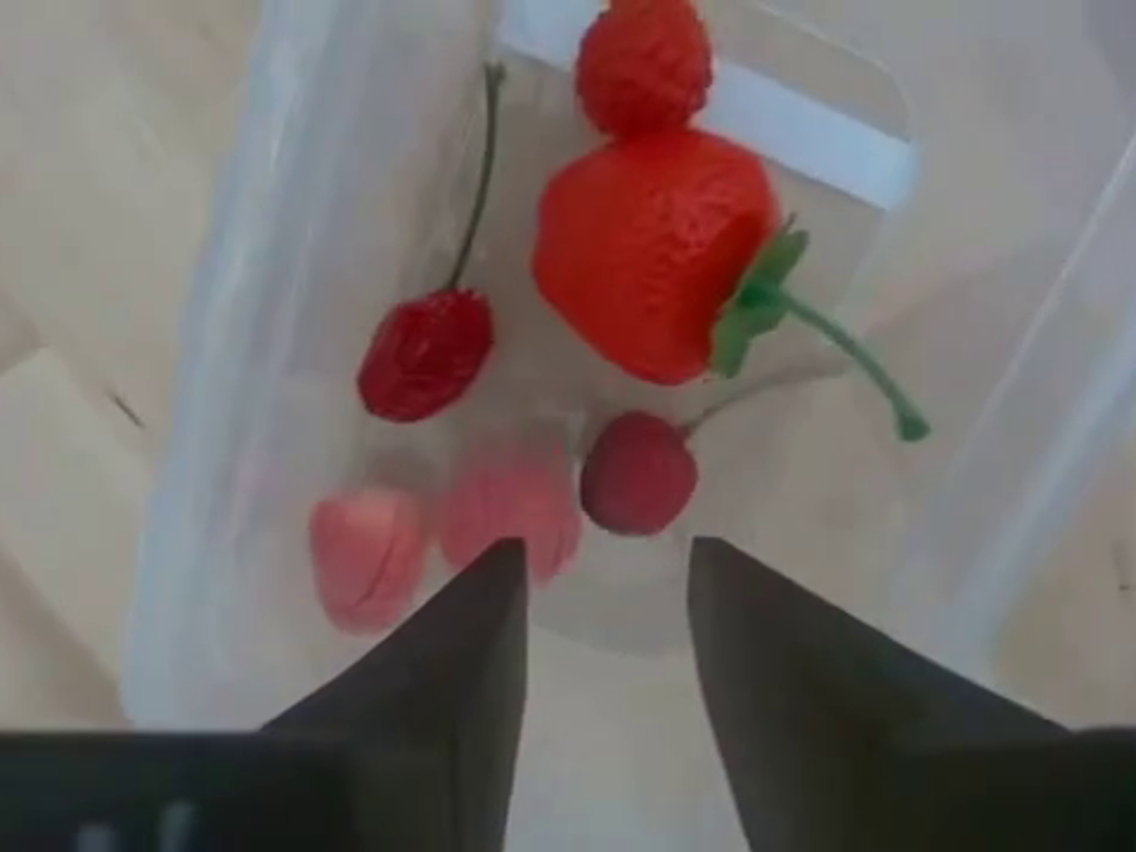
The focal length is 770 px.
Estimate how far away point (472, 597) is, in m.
0.084
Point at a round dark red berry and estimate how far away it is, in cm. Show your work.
Location: (637, 474)
Edges: (610, 532), (665, 421)
Size in the image = √((665 − 610)² + (532 − 421)²) = 124 px
Physical size ≈ 2.5 cm
Distance = focal length × physical size ÷ size in the image = 770 × 2.5 ÷ 124 = 15.5 cm
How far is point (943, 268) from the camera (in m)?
0.153
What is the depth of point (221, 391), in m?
0.161
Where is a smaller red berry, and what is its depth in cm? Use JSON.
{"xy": [640, 62], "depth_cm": 12.2}
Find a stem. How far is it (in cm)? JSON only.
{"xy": [479, 195], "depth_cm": 14.8}
